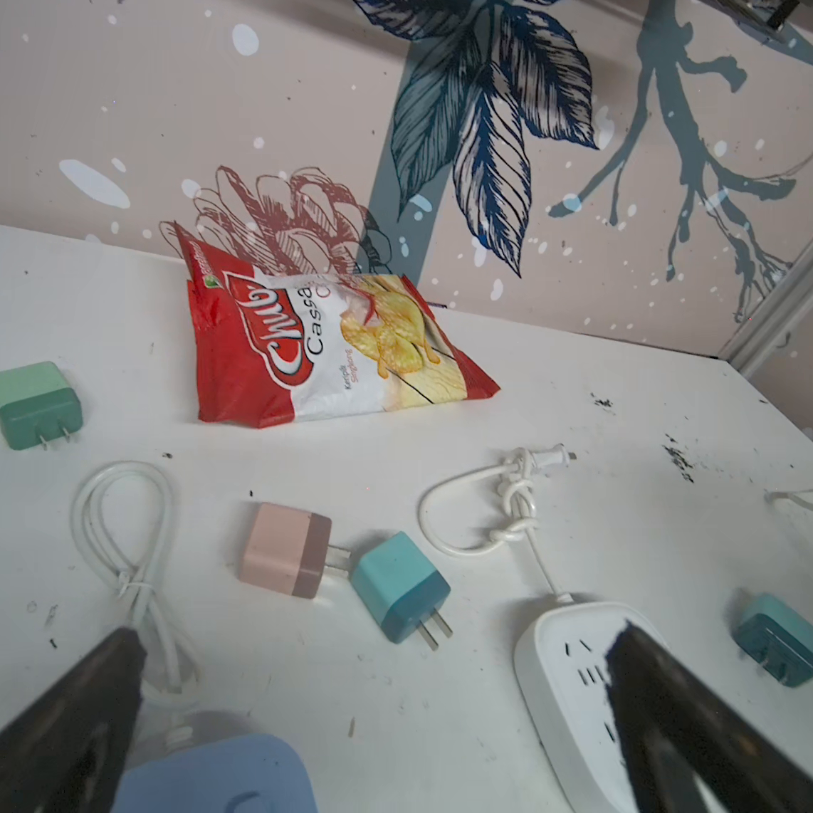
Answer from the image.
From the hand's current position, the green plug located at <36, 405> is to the left.
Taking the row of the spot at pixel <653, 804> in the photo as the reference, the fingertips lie above it.
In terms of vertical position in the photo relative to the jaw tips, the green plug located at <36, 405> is further up.
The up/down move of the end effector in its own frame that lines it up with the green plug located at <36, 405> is 6.0 cm down.
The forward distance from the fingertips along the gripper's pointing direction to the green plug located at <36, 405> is 19.6 cm.
